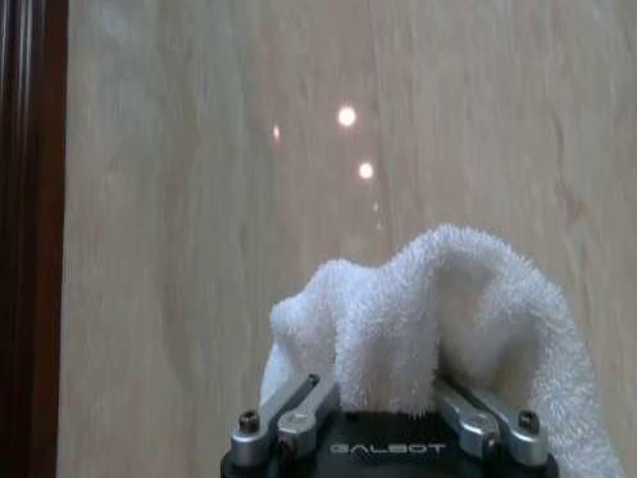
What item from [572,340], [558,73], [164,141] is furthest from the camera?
[164,141]

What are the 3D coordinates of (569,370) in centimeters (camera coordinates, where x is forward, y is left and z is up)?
(13.7, -8.6, -3.4)

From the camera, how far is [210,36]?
0.353 m

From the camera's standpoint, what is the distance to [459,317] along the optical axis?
0.150 m

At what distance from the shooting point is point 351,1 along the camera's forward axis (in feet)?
1.085

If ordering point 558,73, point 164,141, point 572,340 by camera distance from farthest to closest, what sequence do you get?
point 164,141
point 558,73
point 572,340

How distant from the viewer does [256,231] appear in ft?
1.050

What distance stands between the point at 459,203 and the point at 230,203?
0.173 metres

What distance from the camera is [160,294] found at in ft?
1.080

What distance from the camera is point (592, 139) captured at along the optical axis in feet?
0.906

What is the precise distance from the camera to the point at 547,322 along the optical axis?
140 millimetres

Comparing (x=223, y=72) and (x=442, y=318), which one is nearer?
(x=442, y=318)

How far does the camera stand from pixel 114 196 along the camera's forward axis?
0.350 metres

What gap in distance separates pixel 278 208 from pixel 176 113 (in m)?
0.109

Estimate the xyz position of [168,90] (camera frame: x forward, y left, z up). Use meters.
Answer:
(0.354, 0.124, 0.093)

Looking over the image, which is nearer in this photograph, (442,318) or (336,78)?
(442,318)

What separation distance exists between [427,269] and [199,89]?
10.40 inches

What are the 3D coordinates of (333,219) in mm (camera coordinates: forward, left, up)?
(308, -12, 11)

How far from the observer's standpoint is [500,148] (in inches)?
11.38

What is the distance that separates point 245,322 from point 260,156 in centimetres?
9.6

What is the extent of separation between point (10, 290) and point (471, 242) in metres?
0.336

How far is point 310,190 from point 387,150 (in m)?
0.062
